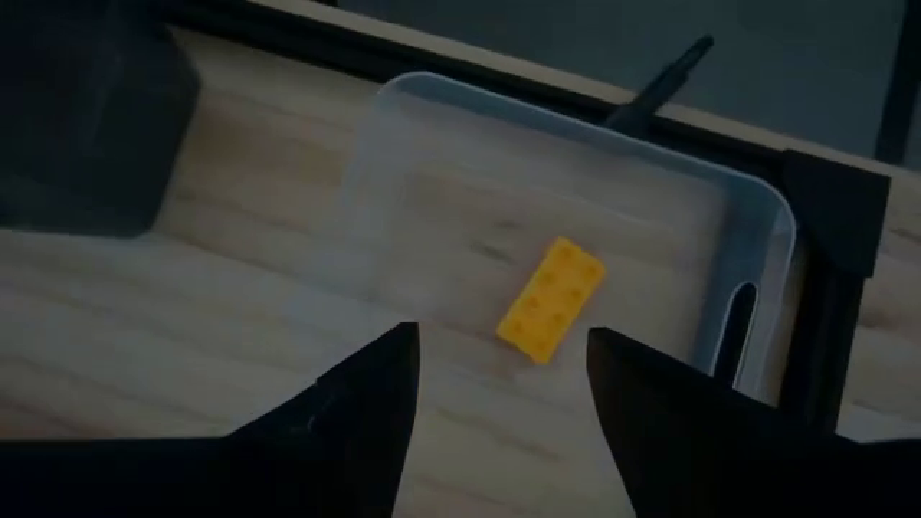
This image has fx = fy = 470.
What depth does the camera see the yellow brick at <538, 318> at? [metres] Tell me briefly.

Approximately 0.255 m.

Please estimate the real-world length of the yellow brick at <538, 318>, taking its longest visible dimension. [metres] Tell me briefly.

Somewhere around 0.065 m.

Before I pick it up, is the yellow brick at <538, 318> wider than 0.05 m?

no

